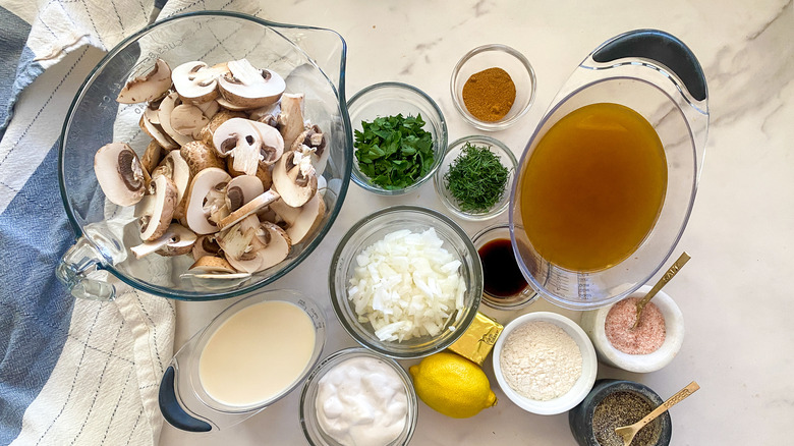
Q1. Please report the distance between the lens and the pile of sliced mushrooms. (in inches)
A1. 18 inches

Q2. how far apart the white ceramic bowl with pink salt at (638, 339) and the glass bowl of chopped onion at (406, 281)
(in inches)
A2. 8 inches

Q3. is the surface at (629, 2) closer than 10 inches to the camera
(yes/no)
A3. no

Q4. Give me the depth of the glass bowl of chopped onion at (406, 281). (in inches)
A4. 20 inches

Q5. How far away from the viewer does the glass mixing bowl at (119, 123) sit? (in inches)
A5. 20 inches

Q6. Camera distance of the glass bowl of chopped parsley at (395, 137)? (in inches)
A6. 21 inches

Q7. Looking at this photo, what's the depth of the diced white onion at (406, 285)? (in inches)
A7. 20 inches

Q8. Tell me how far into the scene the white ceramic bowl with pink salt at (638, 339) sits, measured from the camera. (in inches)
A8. 21 inches

